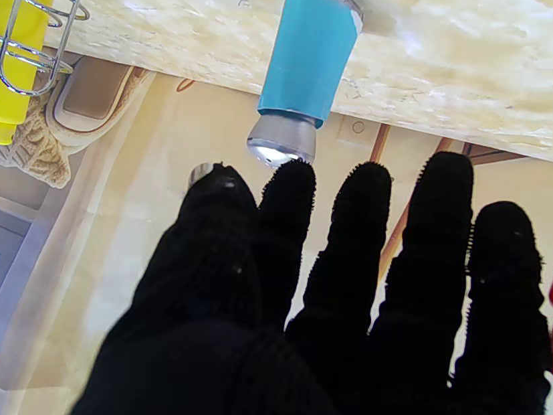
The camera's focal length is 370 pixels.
How far from the camera would you say the spot at pixel (440,105) is in centimetres?
Answer: 28.8
how far the spot at pixel (105,158) from the spot at pixel (233,57)
[centimetres]
Answer: 27.5
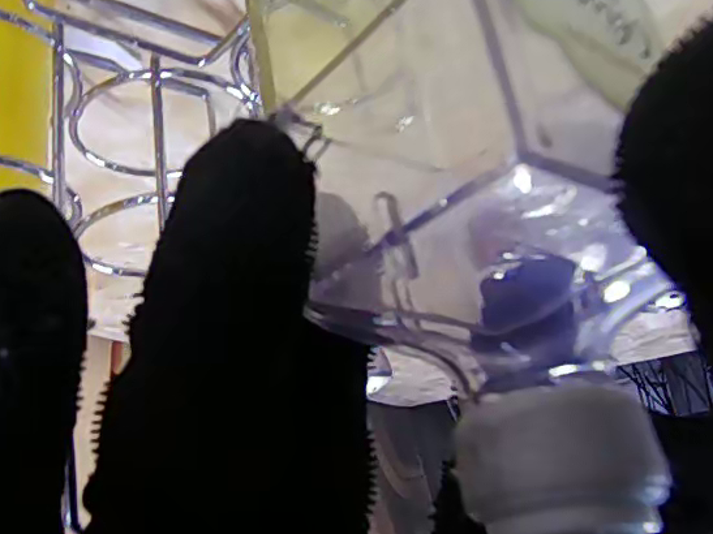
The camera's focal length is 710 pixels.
How far from the camera would you say the spot at pixel (565,150) is in centimetres?
Answer: 8.5
how far the spot at pixel (571,530) from the spot at pixel (565,150)
[centimetres]
Answer: 4.4
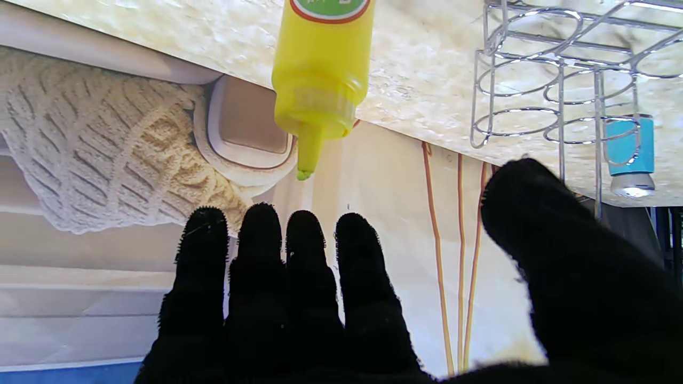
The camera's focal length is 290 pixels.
How far from the camera would you say the spot at pixel (211,148) is in centimetres?
Answer: 33.2
how far the spot at pixel (426,203) from the yellow squeeze bottle at (320,70)
[centimetres]
Answer: 41.6
